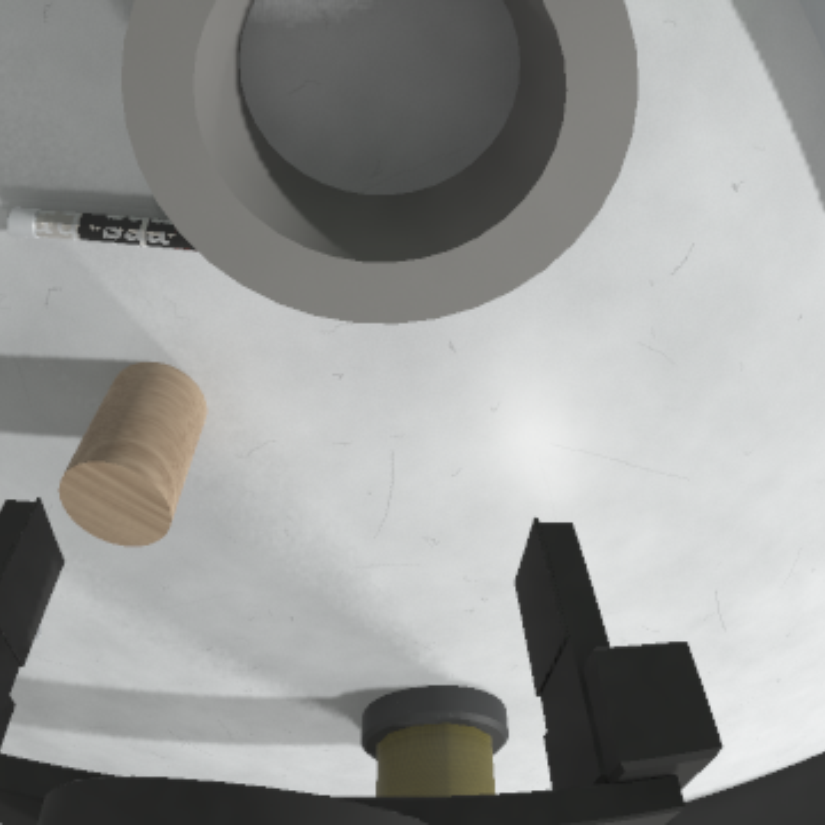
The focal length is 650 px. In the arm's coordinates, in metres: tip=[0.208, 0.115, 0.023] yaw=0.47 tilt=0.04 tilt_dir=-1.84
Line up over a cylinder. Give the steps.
Cylinder: at (136, 454)
Where the gripper would land: (320, 303)
Error right in the picture ≈ -0.051 m
Error up in the picture ≈ -0.027 m
Picture right, in the arm's axes = (cos(yaw), sin(yaw)) = (cos(0.47), sin(0.47)) = (0.892, 0.453)
Picture up, in the arm's axes = (-sin(yaw), cos(yaw)) = (-0.453, 0.892)
Move = error right × picture right + error up × picture up = -0.051 × (0.892, 0.453) + (-0.027) × (-0.453, 0.892) = (-0.033, -0.047) m
New position = tip + move = (0.208, 0.115) + (-0.033, -0.047) = (0.175, 0.068) m
Distance to move = √((-0.033)² + (-0.047)²) = 0.057 m
Lined up before the move (within 0.02 m)? 0.057 ≥ 0.02, so no
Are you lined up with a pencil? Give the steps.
Pencil: at (95, 228)
Where the gripper would land: (320, 303)
Error right in the picture ≈ -0.067 m
Error up in the picture ≈ 0.029 m
Picture right, in the arm's axes = (cos(yaw), sin(yaw)) = (cos(0.47), sin(0.47)) = (0.892, 0.453)
Picture up, in the arm's axes = (-sin(yaw), cos(yaw)) = (-0.453, 0.892)
Move = error right × picture right + error up × picture up = -0.067 × (0.892, 0.453) + 0.029 × (-0.453, 0.892) = (-0.073, -0.004) m
New position = tip + move = (0.208, 0.115) + (-0.073, -0.004) = (0.135, 0.111) m
Distance to move = √((-0.073)² + (-0.004)²) = 0.073 m
Lined up (within 0.02 m)? 0.073 ≥ 0.02, so no
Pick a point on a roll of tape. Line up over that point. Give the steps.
Roll of tape: at (381, 234)
Where the gripper would land: (320, 303)
Error right in the picture ≈ 0.017 m
Error up in the picture ≈ 0.036 m
Picture right, in the arm's axes = (cos(yaw), sin(yaw)) = (cos(0.47), sin(0.47)) = (0.892, 0.453)
Picture up, in the arm's axes = (-sin(yaw), cos(yaw)) = (-0.453, 0.892)
Move = error right × picture right + error up × picture up = 0.017 × (0.892, 0.453) + 0.036 × (-0.453, 0.892) = (-0.001, 0.040) m
New position = tip + move = (0.208, 0.115) + (-0.001, 0.040) = (0.207, 0.155) m
Distance to move = √((-0.001)² + 0.040²) = 0.040 m
Lined up before the move (within 0.02 m)? 0.040 ≥ 0.02, so no
